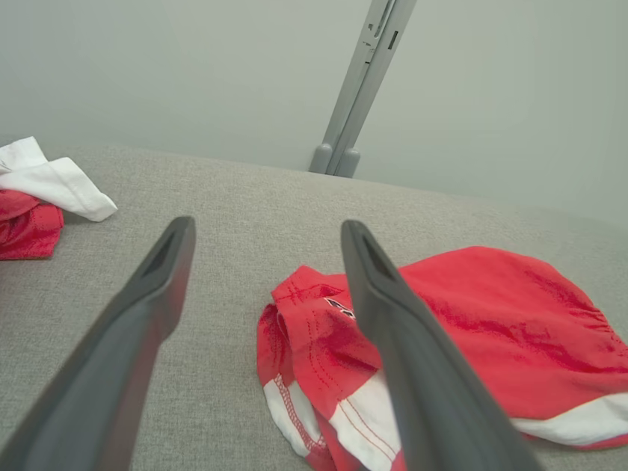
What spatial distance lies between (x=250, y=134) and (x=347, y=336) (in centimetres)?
65.4

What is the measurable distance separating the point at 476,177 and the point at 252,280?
33.65 inches

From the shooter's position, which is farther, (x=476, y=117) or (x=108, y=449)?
(x=476, y=117)

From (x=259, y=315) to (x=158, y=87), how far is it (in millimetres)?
594

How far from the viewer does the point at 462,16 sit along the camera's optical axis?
0.71m

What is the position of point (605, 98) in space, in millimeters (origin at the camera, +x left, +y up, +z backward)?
(-658, 313, -893)

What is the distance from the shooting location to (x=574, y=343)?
0.965 feet

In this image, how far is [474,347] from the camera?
10.33 inches

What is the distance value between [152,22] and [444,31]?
21.87 inches

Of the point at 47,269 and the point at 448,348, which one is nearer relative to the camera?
the point at 448,348

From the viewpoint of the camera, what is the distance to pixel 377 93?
2.584 feet

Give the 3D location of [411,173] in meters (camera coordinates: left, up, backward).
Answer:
(-0.239, 0.157, -0.949)

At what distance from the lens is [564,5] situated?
732mm

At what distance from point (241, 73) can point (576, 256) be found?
2.015 ft

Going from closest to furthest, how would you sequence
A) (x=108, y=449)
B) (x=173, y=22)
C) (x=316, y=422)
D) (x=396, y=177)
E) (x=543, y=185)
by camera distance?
(x=108, y=449), (x=316, y=422), (x=173, y=22), (x=396, y=177), (x=543, y=185)

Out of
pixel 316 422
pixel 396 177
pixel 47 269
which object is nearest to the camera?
pixel 316 422

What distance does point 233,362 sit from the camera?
243 millimetres

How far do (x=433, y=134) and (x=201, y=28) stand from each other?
1.845 feet

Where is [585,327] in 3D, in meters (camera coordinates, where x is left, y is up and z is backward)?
(-0.213, -0.072, -0.322)

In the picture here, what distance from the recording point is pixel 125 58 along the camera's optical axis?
2.041 feet

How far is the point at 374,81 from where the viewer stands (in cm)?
77.0

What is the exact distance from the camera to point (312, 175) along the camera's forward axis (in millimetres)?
473

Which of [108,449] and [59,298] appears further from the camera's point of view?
[59,298]
